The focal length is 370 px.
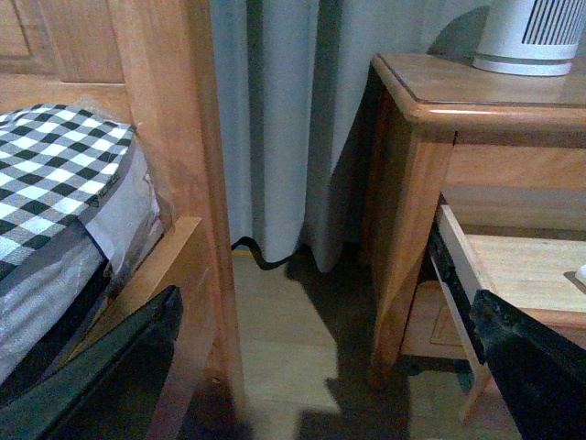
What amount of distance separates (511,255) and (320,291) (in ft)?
1.622

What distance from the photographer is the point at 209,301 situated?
398 mm

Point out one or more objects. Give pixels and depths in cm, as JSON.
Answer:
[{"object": "grey curtain", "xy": [276, 120], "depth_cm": 71.9}, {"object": "bed", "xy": [55, 175], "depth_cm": 23.4}]

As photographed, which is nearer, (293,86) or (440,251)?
(440,251)

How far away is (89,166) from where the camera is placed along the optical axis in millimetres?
251

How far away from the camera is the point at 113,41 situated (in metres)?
0.277

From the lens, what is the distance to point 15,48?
292 millimetres

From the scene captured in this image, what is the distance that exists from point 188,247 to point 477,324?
0.886 ft

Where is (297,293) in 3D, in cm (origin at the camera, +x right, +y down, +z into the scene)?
(1.0, 15.7, 84.1)

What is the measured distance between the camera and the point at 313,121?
760 mm

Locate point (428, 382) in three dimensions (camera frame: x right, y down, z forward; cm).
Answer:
(23.9, 27.8, 64.2)

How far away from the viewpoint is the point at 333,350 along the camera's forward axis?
70.6 centimetres

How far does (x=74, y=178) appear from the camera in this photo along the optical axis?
0.236 metres

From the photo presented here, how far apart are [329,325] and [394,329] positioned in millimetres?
242

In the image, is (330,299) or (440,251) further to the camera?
(330,299)

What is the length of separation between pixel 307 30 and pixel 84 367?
0.687 m

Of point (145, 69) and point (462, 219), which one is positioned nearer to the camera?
point (145, 69)

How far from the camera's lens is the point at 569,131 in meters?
0.351
